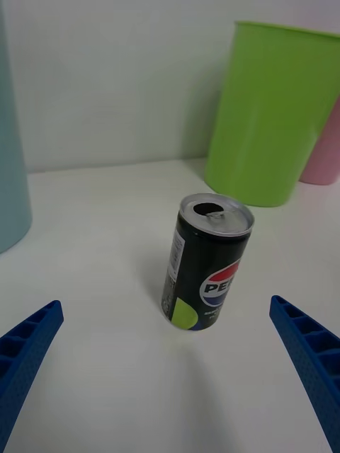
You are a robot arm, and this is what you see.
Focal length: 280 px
the can seen at <208, 262> length estimate	4.4 inches
true width of the can seen at <208, 262>	1.9 inches
the green bin seen at <276, 110> vs the can seen at <208, 262> closest	the can
